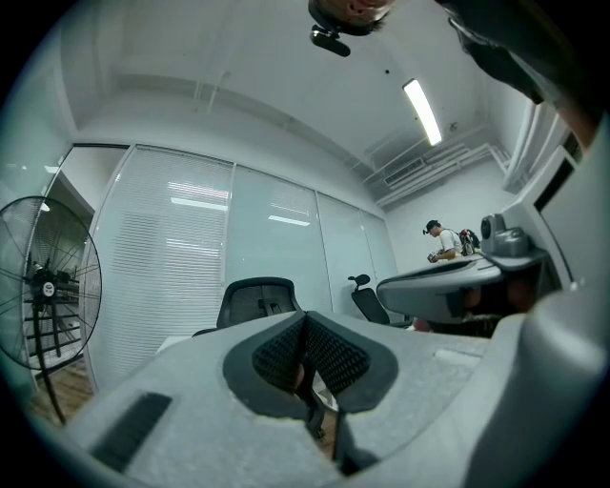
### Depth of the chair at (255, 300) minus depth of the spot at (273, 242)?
-82 centimetres

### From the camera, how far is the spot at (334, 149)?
236 centimetres

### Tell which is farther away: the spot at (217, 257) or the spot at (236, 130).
The spot at (236, 130)

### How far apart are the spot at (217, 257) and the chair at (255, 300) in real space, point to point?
73 centimetres

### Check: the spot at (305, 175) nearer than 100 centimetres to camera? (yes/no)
No

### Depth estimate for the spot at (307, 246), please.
155 centimetres

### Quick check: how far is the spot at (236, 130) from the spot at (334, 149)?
169 centimetres

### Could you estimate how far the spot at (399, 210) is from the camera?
296 centimetres

